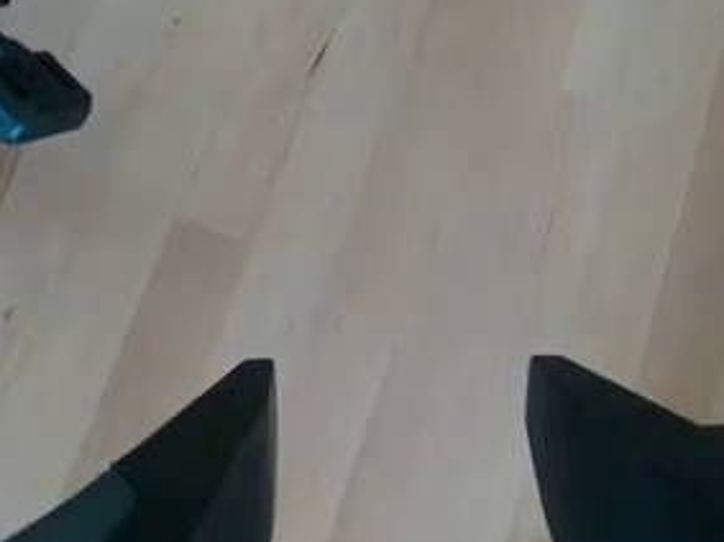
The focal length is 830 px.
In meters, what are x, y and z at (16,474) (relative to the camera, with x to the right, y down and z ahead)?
(-0.184, 0.108, 0.431)

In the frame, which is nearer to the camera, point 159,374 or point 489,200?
point 159,374

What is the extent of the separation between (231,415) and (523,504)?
40.9 cm

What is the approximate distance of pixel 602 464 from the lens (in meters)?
0.085

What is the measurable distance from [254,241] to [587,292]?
0.649 feet

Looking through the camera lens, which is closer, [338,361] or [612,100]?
[338,361]

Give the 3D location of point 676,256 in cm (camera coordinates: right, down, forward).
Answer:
(18.9, -0.9, 50.8)

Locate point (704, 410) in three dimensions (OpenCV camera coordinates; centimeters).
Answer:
(19.9, 8.1, 49.0)

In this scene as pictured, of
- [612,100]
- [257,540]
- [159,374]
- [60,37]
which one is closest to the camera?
[257,540]

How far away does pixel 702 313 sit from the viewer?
1.647ft

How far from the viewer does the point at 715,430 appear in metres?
0.481

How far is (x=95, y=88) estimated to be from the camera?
0.480 meters

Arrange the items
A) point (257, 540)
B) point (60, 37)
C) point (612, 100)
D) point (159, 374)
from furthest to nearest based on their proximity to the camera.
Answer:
point (612, 100) → point (60, 37) → point (159, 374) → point (257, 540)

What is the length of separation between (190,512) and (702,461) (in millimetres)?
46

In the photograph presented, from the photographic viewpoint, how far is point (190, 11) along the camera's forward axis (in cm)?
49.7

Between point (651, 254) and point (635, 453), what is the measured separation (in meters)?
0.452

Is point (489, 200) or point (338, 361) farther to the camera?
point (489, 200)

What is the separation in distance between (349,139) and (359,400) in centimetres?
15.4

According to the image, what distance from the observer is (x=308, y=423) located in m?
0.457

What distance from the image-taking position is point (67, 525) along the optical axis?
0.062m

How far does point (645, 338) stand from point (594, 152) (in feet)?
0.384

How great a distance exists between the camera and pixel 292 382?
1.511 ft

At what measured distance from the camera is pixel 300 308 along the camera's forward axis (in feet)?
1.540
